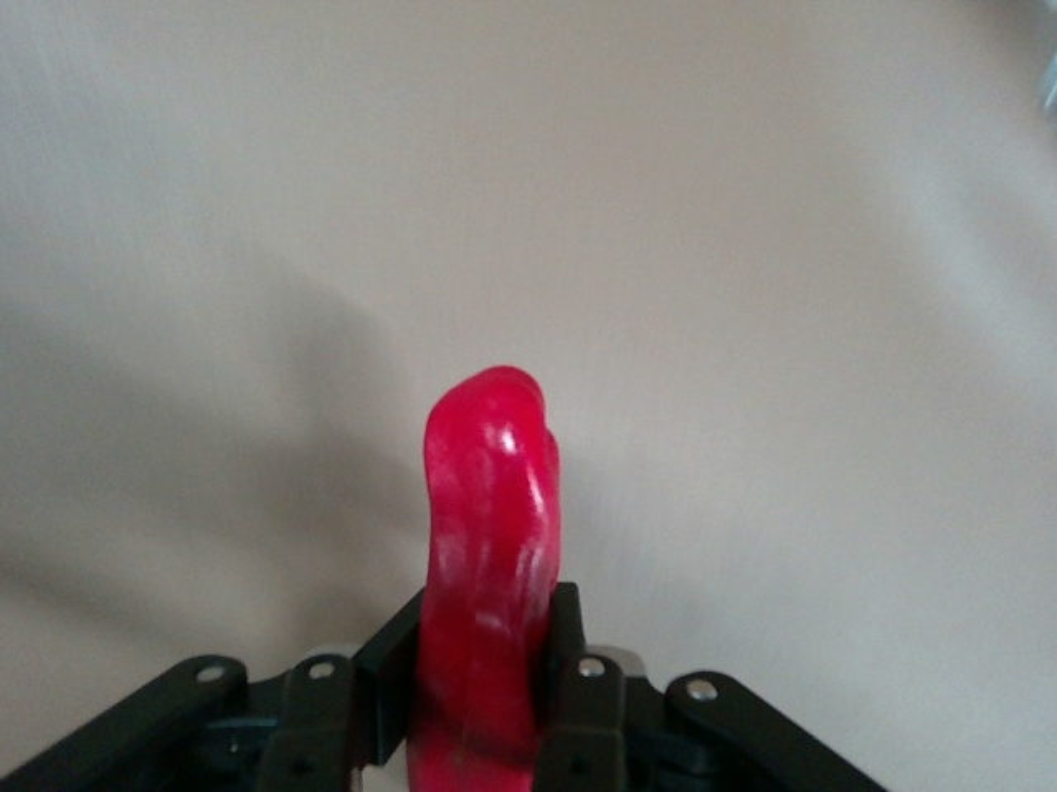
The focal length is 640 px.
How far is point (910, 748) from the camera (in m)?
0.278
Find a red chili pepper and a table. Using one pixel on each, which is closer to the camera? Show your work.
Red chili pepper: at (488, 546), depth ≈ 11.5 cm
Table: at (793, 248), depth ≈ 23.6 cm
Compare the depths: 11.5 < 23.6
Closer to the camera: red chili pepper
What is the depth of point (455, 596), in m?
0.117
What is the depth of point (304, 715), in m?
0.097
